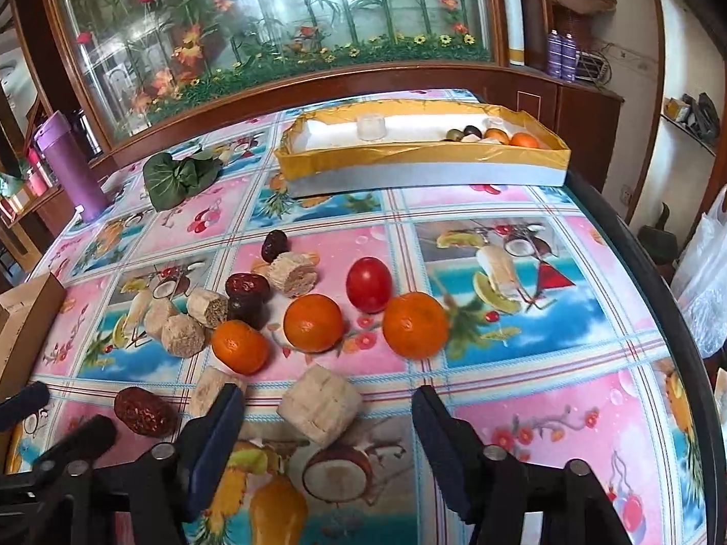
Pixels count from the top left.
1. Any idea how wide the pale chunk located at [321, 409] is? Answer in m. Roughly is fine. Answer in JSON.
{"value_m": 0.03}
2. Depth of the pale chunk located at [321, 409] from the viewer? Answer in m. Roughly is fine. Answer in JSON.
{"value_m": 0.13}
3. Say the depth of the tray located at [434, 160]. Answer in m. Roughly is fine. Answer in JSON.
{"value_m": 0.24}
